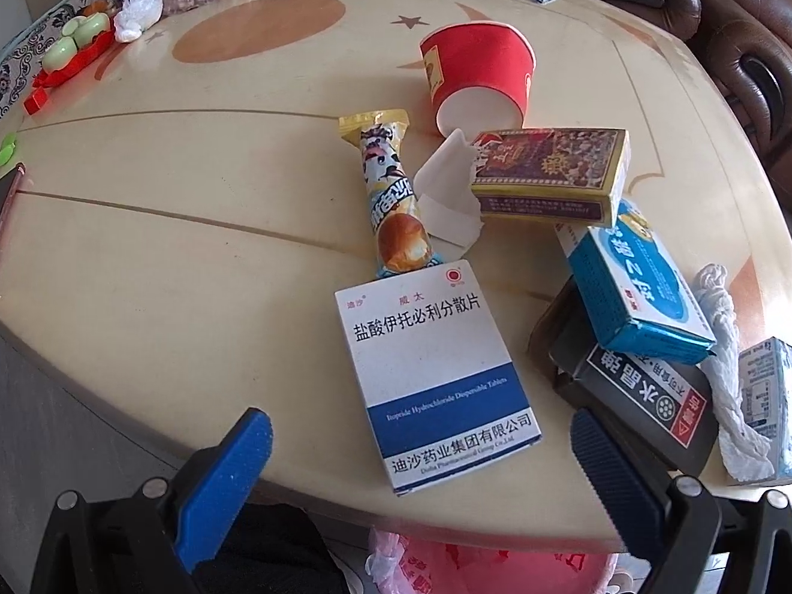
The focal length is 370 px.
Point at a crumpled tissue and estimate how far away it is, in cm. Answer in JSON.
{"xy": [728, 379], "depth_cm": 12.9}
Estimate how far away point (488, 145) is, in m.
0.186
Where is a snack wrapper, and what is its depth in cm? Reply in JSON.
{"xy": [390, 193], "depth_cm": 16.4}
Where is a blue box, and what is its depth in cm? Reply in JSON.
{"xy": [634, 283], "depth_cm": 12.6}
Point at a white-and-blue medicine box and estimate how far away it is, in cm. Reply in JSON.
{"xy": [432, 383], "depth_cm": 13.7}
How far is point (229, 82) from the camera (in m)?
0.239
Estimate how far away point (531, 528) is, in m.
0.139
